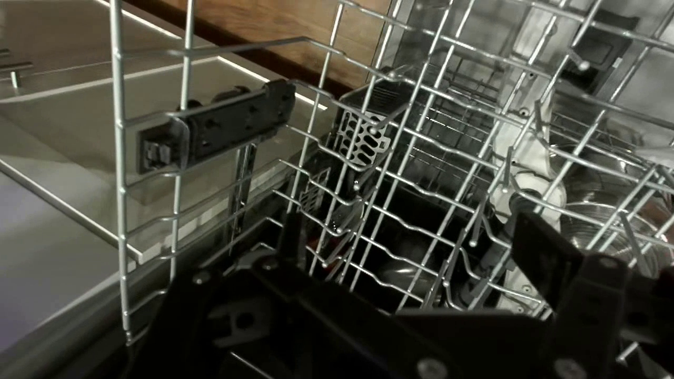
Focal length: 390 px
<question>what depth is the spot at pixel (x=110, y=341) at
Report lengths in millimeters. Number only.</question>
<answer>388</answer>
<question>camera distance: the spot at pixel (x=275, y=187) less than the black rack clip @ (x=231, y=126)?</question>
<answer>no</answer>
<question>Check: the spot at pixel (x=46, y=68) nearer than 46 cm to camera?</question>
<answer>no</answer>
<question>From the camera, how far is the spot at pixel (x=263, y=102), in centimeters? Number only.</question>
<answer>33.5</answer>
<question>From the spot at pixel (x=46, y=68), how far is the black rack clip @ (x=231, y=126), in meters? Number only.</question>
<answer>0.585</answer>
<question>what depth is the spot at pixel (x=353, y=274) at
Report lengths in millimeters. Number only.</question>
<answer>462</answer>
